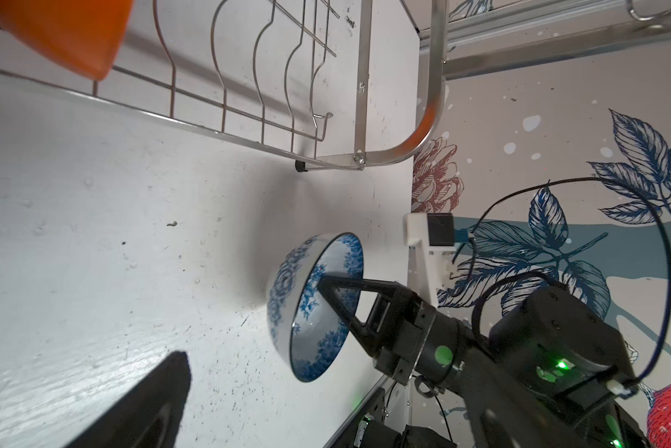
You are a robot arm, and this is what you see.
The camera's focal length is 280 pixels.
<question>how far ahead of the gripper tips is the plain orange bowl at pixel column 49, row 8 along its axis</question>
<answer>About 0.7 inches</answer>
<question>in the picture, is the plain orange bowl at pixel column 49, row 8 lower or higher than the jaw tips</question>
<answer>Higher</answer>
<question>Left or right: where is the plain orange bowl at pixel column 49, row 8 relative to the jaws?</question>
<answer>Left</answer>
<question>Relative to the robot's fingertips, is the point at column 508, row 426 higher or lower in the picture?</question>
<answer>Lower</answer>
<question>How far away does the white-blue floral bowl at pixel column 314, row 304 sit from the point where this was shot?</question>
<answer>About 11.4 inches</answer>
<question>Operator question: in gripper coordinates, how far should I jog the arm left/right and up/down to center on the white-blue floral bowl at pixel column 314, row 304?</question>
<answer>0.3 inches left / 5.1 inches down</answer>
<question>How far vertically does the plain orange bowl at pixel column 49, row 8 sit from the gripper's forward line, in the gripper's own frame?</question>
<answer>3.8 inches up</answer>
